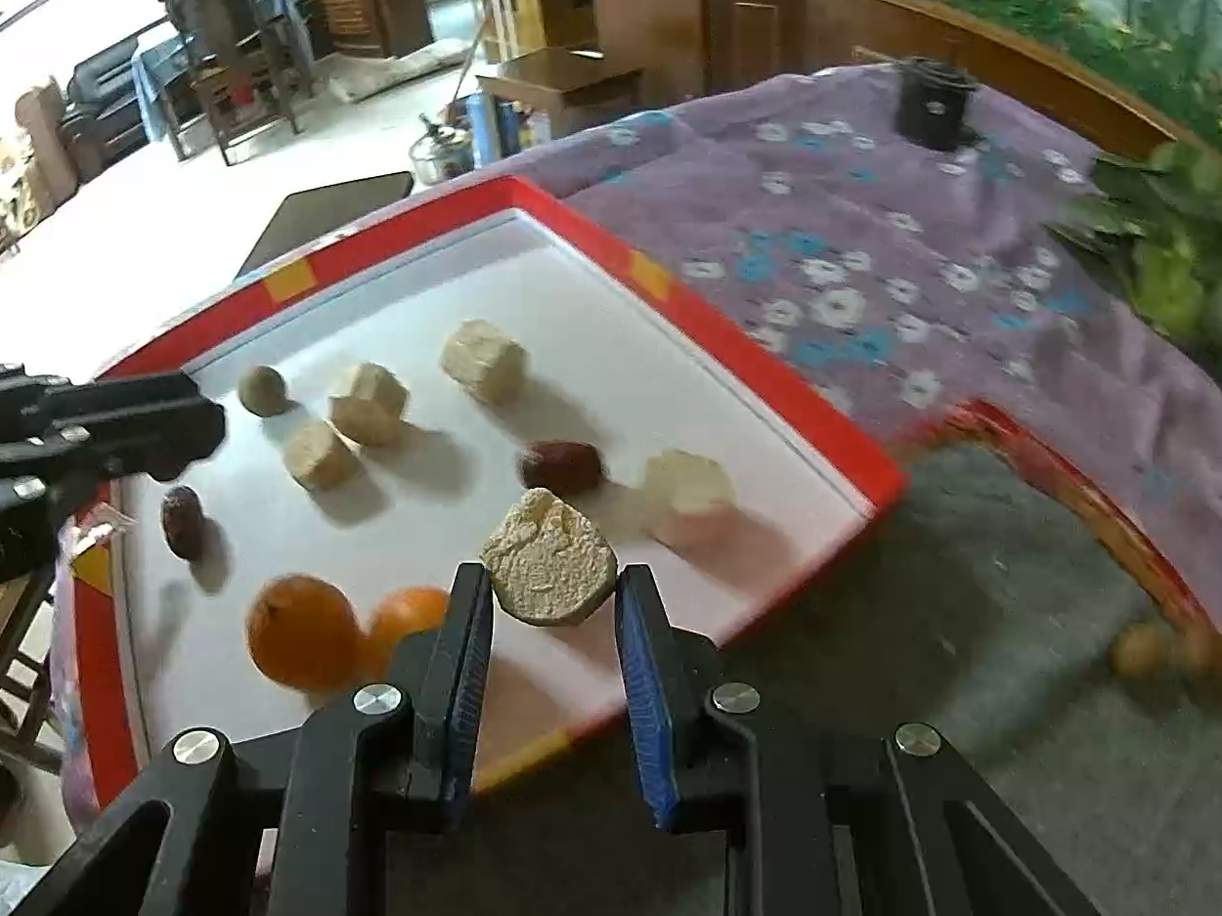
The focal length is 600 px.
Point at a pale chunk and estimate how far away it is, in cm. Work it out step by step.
Position in the image: (479, 357)
Opposite edges: (451, 337), (522, 388)
Size in pixels = √((522 - 451)² + (388 - 337)²) = 87 px
Physical size ≈ 3.3 cm
Distance from the camera = focal length × physical size / size in pixels = 600 × 3.3 / 87 = 22.8 cm
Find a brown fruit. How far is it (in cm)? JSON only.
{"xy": [305, 639], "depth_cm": 15.0}
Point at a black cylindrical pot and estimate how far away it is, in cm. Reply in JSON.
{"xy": [936, 92], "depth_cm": 32.3}
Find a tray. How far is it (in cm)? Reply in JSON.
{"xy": [636, 366], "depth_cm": 23.8}
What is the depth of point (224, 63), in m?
2.144
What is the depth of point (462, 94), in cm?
207.3
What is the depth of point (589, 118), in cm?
123.9
